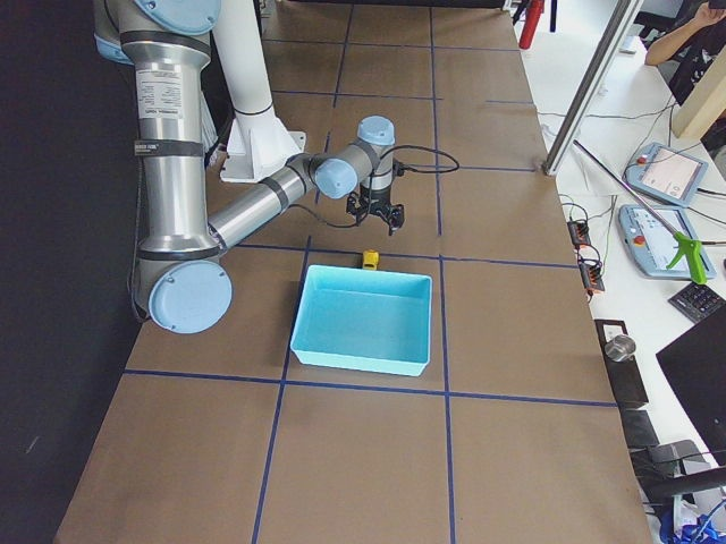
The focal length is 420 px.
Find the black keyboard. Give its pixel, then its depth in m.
(693, 300), 1.261 m
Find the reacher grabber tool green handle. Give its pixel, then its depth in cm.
(683, 240), 125.9 cm
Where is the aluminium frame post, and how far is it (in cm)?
(621, 19), 102.5 cm
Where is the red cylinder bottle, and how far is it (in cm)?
(533, 17), 201.1 cm
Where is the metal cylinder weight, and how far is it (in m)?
(622, 347), 1.092 m
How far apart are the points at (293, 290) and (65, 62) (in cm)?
70.9
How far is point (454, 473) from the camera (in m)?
0.91
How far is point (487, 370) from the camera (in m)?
1.04
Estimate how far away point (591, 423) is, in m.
0.97
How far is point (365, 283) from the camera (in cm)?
114.8
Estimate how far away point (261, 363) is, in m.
1.05
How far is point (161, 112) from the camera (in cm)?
57.6
